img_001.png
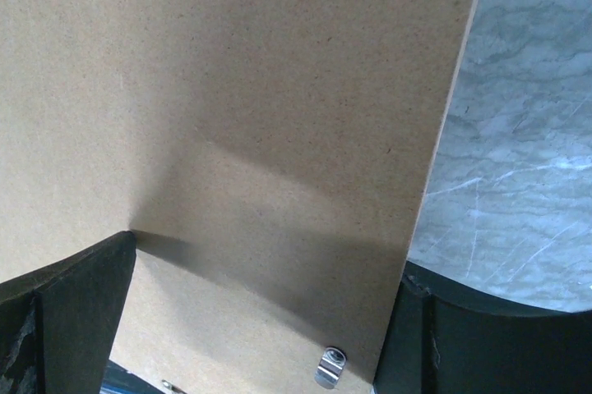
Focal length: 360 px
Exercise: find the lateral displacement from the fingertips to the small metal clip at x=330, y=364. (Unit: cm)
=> Right 3.3 centimeters
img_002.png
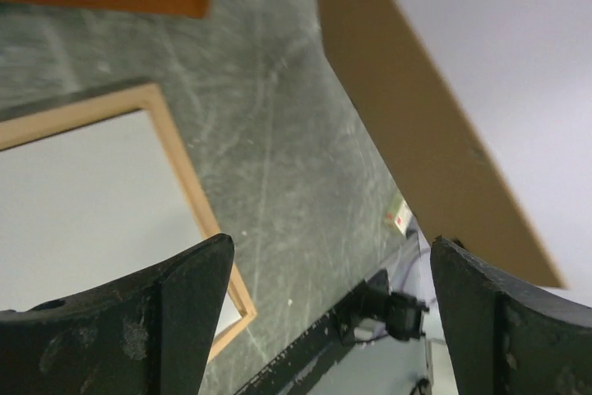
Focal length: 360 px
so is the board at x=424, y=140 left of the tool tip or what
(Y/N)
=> N
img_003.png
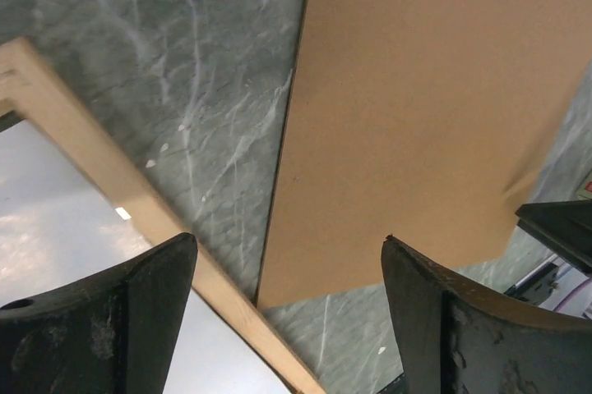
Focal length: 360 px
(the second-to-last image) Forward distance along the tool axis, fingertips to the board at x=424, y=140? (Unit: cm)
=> 17.8 centimeters
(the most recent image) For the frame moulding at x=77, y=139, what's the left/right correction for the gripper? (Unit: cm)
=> Left 9.3 centimeters
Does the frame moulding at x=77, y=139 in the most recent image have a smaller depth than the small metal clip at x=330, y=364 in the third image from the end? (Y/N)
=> N
